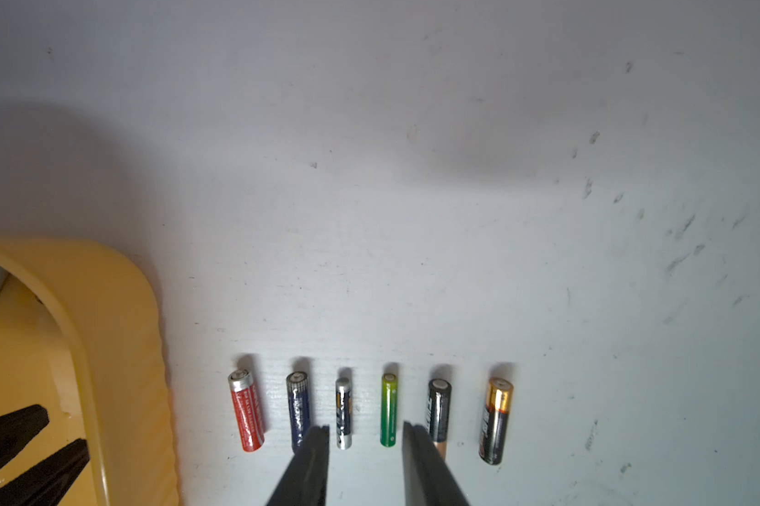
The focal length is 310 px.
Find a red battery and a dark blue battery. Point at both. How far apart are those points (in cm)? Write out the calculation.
Red battery: at (247, 406), depth ≈ 18.7 cm
Dark blue battery: at (295, 381), depth ≈ 18.5 cm
Offset across the image ≈ 3.3 cm
Depth offset = 18.7 - 18.5 = 0.2 cm
Total distance = √(offset across the image² + depth offset²) = √(3.3² + 0.2²) = 3.3 cm
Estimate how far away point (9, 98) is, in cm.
16.8
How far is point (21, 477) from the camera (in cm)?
11.3
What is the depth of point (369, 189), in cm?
17.2
